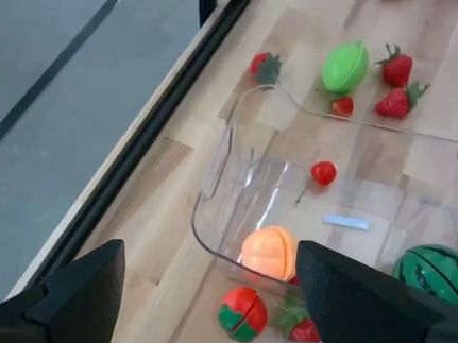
From the fingertips, the distance to the toy watermelon at (x=434, y=269) comes to 25.9 centimetres.
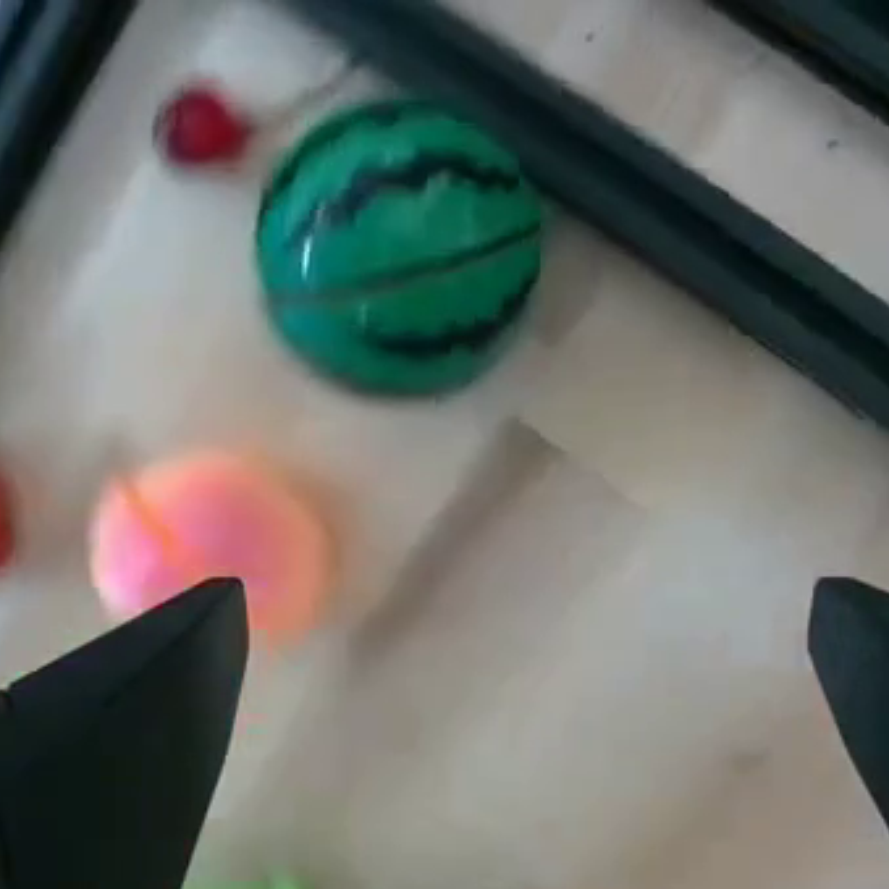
From the fingertips, the distance to the green fruit at (x=399, y=224) comes to 8.2 centimetres.
